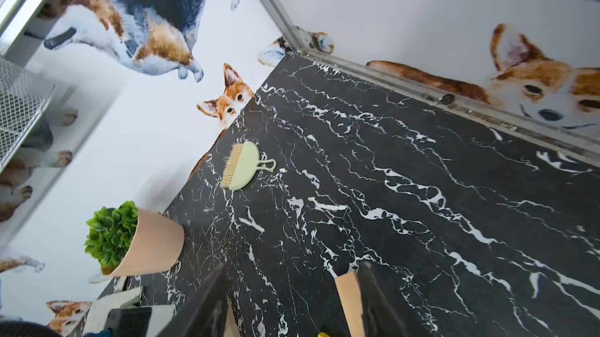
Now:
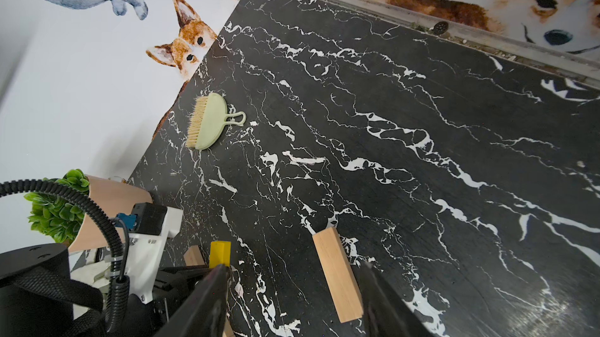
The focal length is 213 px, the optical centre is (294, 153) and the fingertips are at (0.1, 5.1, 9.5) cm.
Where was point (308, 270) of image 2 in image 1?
[330, 314]
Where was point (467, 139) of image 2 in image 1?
[475, 198]
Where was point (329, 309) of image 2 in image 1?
out of view
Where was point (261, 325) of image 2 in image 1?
out of view
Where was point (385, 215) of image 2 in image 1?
[403, 264]
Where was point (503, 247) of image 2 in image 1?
[517, 303]
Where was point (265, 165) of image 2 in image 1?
[292, 209]
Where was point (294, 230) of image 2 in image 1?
[317, 272]
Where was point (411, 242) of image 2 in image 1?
[428, 292]
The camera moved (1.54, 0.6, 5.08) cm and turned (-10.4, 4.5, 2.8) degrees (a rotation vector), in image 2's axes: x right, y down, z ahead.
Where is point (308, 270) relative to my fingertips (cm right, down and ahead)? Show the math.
In image 1: (330, 314)
Lens distortion: small, but non-square pixels can throw off triangulation
Depth ≈ 27.4 cm
Right of the camera ≈ 1.8 cm
Down from the camera ≈ 14.1 cm
From the fingertips = (right, down, depth) - fingertips = (1.8, 14.1, 27.4) - (0.1, 5.1, 9.5) = (1.7, 9.0, 17.9) cm
Would the fingertips close on that exact spot? no
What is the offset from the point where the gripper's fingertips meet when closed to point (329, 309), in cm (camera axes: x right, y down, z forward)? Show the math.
In image 1: out of view, so can't triangulate
Depth ≈ 25.1 cm
Right of the camera ≈ 4.1 cm
Down from the camera ≈ 17.3 cm
From the fingertips = (right, down, depth) - fingertips = (4.1, 17.3, 25.1) - (0.1, 5.1, 9.5) = (4.0, 12.2, 15.6) cm
Would the fingertips close on that exact spot? no
